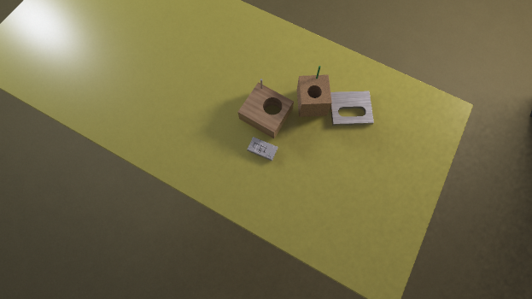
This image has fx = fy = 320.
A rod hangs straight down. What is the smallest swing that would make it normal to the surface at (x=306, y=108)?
88°

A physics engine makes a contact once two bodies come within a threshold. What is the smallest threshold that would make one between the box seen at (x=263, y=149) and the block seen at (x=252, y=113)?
1.7 cm

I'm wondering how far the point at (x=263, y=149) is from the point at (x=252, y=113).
8.2 cm

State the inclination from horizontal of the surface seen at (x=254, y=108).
0°

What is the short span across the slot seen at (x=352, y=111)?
2.5 cm

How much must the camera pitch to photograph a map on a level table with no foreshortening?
17°

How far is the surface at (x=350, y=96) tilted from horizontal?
0°

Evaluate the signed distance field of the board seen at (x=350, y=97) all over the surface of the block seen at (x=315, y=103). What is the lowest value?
1.0 cm

